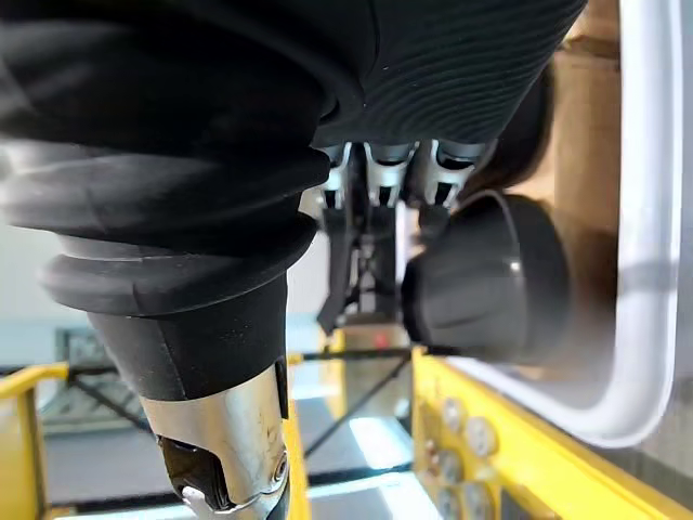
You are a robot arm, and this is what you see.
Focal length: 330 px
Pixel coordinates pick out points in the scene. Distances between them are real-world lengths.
| spatial distance pixel (439,151) to pixel (272,401) | 100mm |
| pixel (183,400) camera range | 71mm |
| depth at pixel (262,341) | 79mm |
| Euclidean distance pixel (183,400) to pixel (449,167) | 108mm |
| pixel (370,100) depth value | 75mm |
| pixel (439,151) or pixel (387,105) nearer camera | Pixel (387,105) |
| pixel (272,401) camera distance | 89mm |
